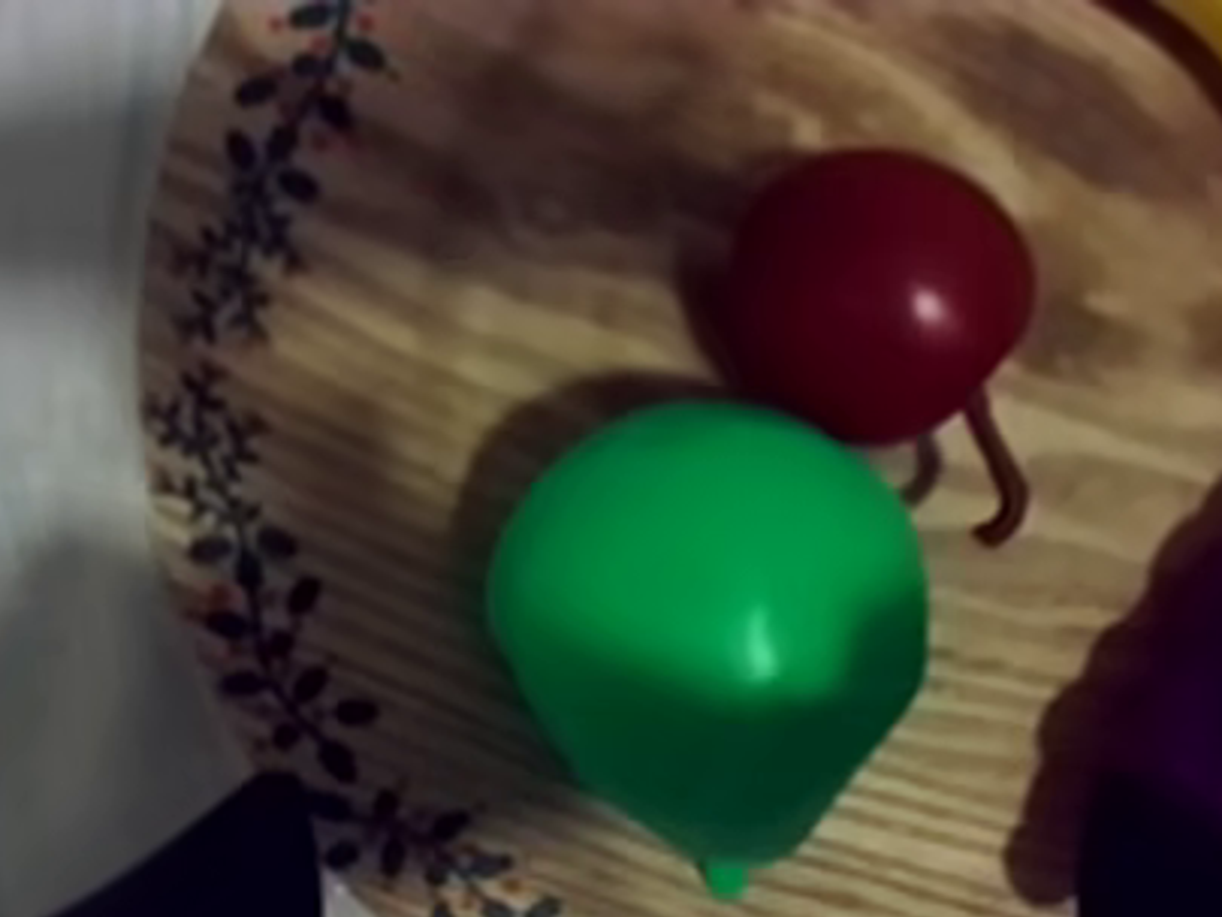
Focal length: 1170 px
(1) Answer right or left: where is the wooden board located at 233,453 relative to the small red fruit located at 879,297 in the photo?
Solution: Left.
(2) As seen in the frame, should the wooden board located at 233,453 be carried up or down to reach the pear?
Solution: Down.
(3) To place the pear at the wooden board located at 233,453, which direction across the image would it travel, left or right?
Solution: Left.
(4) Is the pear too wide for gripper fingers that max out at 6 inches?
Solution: No.
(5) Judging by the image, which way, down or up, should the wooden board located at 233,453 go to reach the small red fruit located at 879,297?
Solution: Up.
